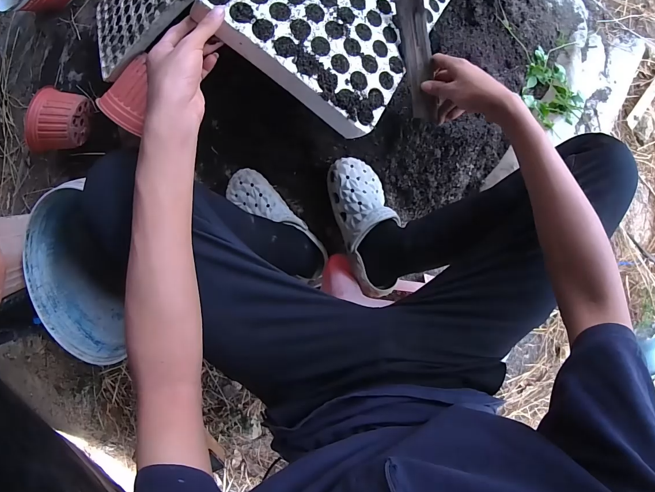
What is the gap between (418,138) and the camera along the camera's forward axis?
675mm

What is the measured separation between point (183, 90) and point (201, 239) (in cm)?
16.3

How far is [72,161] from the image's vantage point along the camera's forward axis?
2.356ft

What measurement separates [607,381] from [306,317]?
1.059ft

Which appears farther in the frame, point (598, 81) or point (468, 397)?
point (598, 81)

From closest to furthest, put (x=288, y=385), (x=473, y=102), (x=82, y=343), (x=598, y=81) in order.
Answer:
(x=473, y=102) → (x=288, y=385) → (x=82, y=343) → (x=598, y=81)

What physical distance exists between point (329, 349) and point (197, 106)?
308 millimetres

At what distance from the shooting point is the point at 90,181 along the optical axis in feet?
2.366

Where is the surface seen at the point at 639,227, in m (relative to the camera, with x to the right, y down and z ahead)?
(0.908, -0.070, 0.745)

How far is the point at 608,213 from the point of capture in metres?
0.359

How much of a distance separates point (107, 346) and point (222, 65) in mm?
602

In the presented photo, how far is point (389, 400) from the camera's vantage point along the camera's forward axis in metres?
0.410

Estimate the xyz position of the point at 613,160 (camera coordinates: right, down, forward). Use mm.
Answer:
(368, -120, 345)

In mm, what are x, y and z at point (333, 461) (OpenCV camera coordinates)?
(0, 194, 280)

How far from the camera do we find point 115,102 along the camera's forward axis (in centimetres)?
59.7

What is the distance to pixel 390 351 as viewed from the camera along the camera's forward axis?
0.430 meters

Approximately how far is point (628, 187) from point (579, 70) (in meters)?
0.505

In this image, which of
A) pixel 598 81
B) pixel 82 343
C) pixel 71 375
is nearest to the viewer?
pixel 82 343

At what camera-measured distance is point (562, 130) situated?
64.4 cm

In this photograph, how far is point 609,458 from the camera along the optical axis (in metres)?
0.162

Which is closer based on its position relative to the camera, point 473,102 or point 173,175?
point 173,175

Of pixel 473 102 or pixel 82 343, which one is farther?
pixel 82 343

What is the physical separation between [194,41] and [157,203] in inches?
6.23
